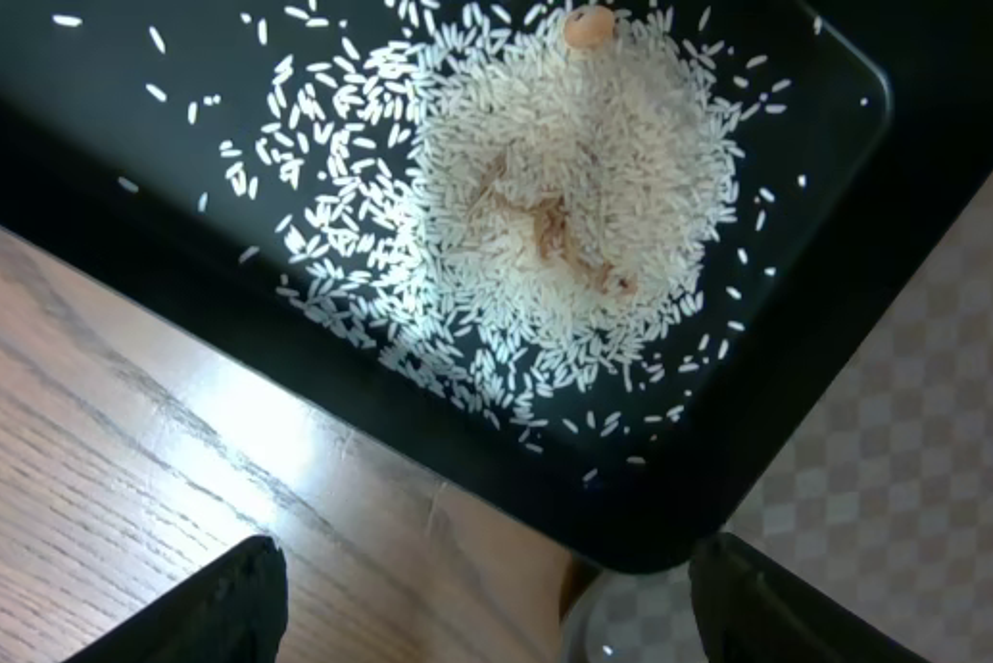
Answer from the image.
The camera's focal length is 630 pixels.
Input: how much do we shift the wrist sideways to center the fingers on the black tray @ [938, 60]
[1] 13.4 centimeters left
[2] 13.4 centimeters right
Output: [2]
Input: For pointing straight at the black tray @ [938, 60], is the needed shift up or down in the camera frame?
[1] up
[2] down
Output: [1]
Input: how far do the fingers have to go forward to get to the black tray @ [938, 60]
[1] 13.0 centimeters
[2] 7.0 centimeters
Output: [1]
